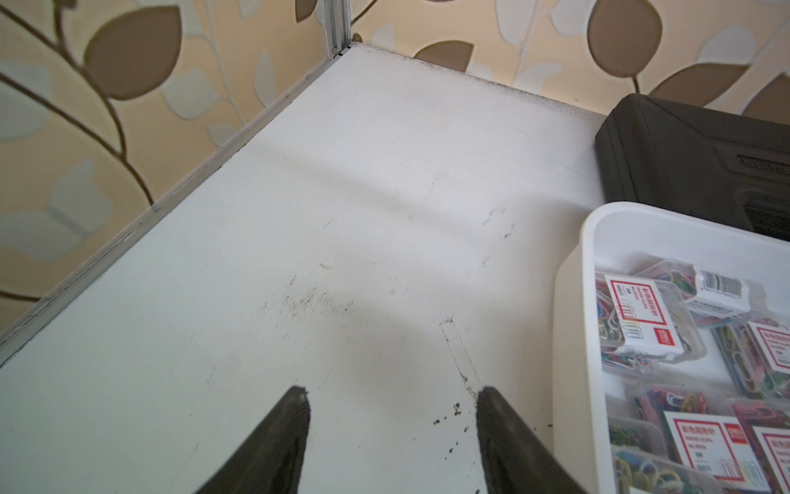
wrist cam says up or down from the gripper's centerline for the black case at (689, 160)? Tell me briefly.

Up from the camera's view.

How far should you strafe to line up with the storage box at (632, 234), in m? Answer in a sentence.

It's 0.192 m right.

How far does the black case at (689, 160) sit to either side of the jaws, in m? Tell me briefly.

Estimate: 0.280 m right.

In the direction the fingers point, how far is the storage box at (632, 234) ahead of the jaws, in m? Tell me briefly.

Something like 0.140 m.

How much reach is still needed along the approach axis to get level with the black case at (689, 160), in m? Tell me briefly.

Around 0.204 m forward.

